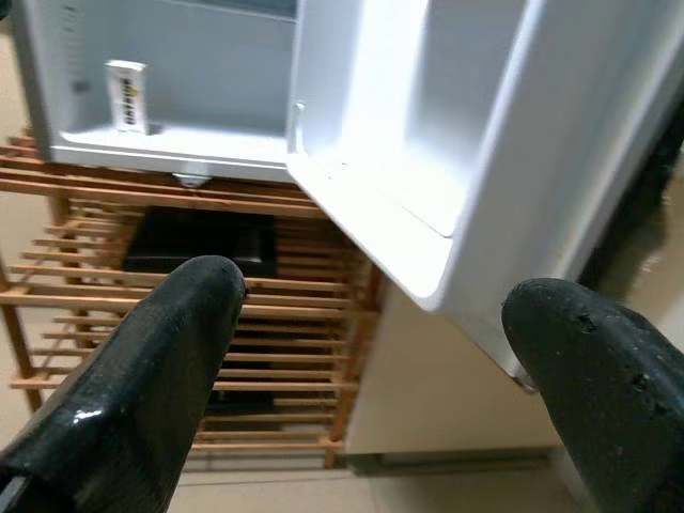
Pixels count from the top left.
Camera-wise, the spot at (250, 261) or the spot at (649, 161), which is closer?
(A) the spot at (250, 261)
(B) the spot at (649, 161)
B
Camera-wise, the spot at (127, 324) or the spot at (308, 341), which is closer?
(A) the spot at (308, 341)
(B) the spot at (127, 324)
B
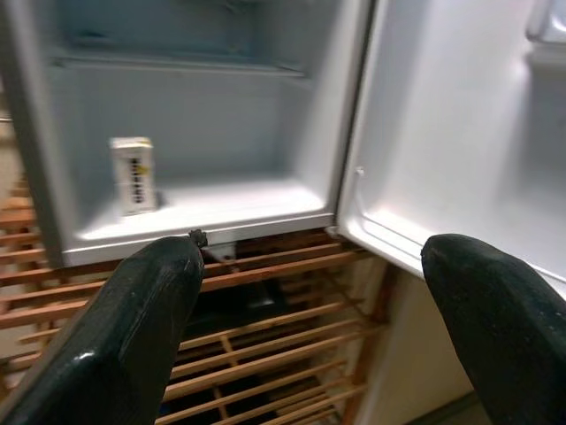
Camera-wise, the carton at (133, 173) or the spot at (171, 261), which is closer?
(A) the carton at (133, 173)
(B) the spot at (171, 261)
B
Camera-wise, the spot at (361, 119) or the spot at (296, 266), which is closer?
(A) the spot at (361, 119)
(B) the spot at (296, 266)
A
